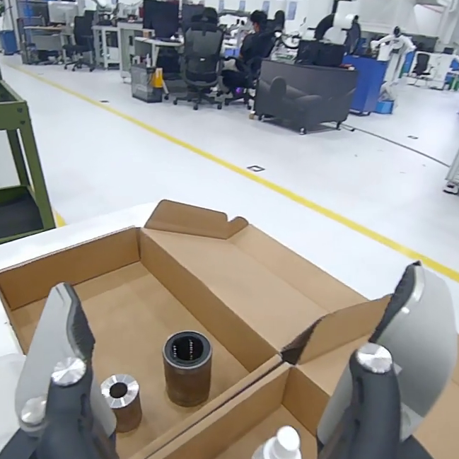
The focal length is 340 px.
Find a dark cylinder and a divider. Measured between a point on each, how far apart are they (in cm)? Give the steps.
Dark cylinder: at (187, 367), depth ≈ 33.7 cm
Divider: at (211, 408), depth ≈ 30.9 cm
Offset across the image ≈ 3.9 cm
Depth offset = 33.7 − 30.9 = 2.8 cm
Distance = √(offset across the image² + depth offset²) = √(3.9² + 2.8²) = 4.8 cm
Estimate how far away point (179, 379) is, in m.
0.349
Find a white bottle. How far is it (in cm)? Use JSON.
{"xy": [274, 457], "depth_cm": 22.6}
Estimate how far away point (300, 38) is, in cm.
355.6
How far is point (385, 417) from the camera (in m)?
0.077
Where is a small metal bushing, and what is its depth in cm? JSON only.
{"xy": [120, 402], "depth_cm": 32.6}
